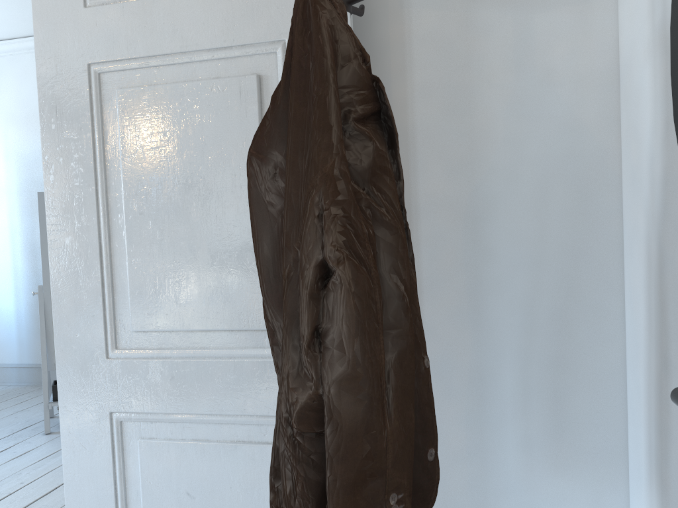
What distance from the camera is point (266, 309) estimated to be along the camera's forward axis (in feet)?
2.69

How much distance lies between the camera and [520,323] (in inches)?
44.1

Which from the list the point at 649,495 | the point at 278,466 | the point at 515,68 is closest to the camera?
the point at 278,466

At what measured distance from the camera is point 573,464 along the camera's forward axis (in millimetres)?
1112

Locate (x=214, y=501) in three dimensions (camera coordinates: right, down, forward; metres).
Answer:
(-0.25, 0.48, 1.18)

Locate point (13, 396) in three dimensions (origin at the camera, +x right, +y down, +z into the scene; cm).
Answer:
(-252, 102, 454)

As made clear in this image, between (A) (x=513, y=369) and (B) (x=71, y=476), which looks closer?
(A) (x=513, y=369)

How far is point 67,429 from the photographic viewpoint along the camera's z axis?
1248 mm

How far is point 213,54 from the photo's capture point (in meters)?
1.13

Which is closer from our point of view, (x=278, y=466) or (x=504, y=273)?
(x=278, y=466)

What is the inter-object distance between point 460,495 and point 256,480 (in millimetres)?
405

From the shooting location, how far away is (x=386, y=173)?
76 centimetres

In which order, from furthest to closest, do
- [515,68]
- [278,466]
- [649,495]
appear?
[515,68] > [649,495] > [278,466]

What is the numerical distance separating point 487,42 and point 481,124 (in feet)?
0.50

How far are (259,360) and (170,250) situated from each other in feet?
0.93

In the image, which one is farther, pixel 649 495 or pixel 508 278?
pixel 508 278

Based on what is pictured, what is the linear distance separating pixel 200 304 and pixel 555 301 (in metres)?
0.68

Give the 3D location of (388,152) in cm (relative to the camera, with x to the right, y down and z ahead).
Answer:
(7, -15, 78)

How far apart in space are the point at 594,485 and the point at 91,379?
3.35 ft

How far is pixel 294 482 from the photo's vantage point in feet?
2.37

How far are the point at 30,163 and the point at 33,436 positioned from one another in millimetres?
2353

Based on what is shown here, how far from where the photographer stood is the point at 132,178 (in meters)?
1.18

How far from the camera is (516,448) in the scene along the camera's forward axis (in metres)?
1.13
